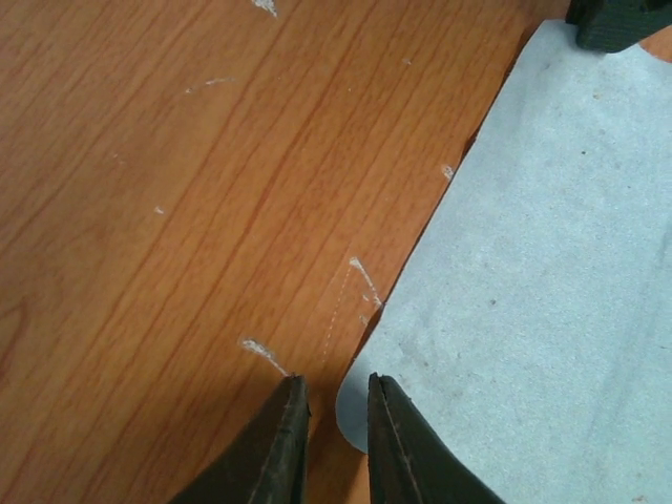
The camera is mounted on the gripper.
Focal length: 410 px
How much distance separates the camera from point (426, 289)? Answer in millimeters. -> about 105 mm
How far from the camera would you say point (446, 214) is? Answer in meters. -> about 0.109 m
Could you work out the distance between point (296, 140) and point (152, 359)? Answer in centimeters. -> about 6.4 cm
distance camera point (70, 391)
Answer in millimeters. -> about 92 mm
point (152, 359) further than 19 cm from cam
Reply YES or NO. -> NO
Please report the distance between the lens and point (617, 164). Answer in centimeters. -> about 11.7 cm
